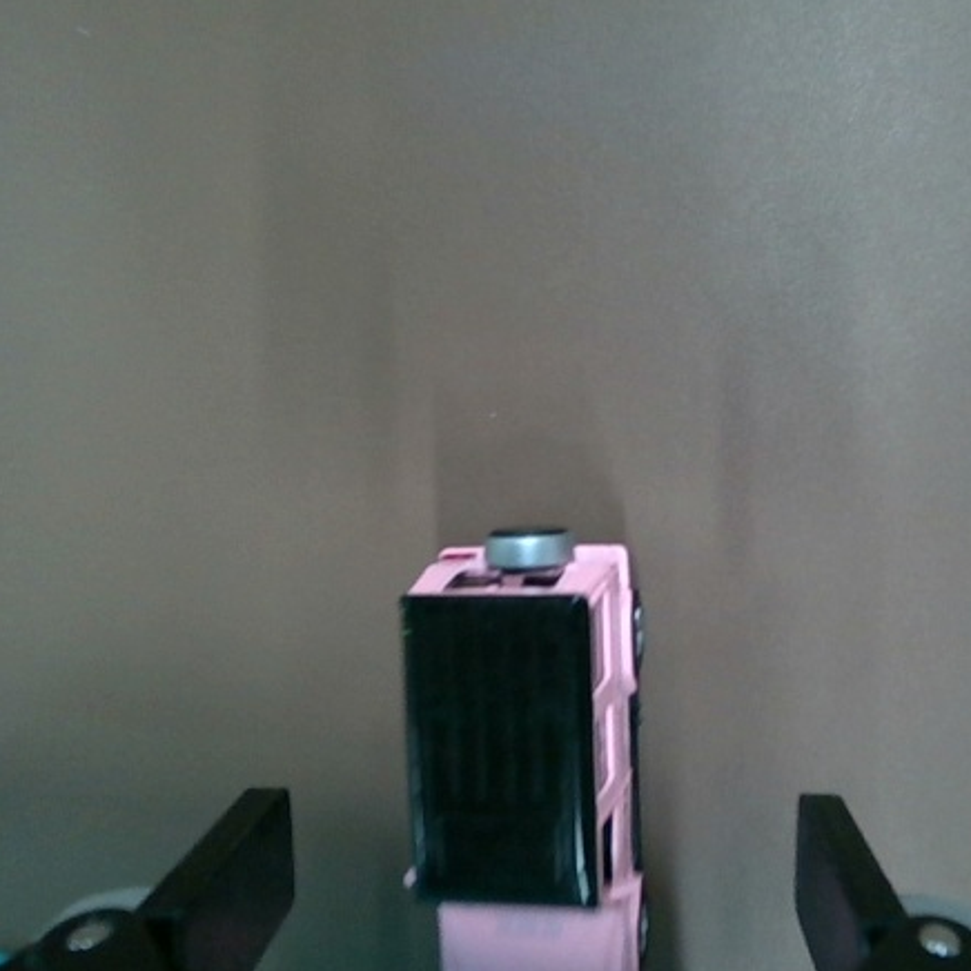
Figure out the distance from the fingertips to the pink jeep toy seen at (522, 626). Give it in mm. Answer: The pink jeep toy seen at (522, 626) lies roughly 35 millimetres from the fingertips.
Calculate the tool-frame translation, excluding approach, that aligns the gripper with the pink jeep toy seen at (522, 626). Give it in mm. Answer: To line the gripper up with the pink jeep toy seen at (522, 626) in its own frame, it should move 6 millimetres left and 34 millimetres up.
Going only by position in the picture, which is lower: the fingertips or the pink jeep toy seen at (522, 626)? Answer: The fingertips are lower in the picture.
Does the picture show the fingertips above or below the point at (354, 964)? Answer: In the picture, the fingertips are above the point at (354, 964).
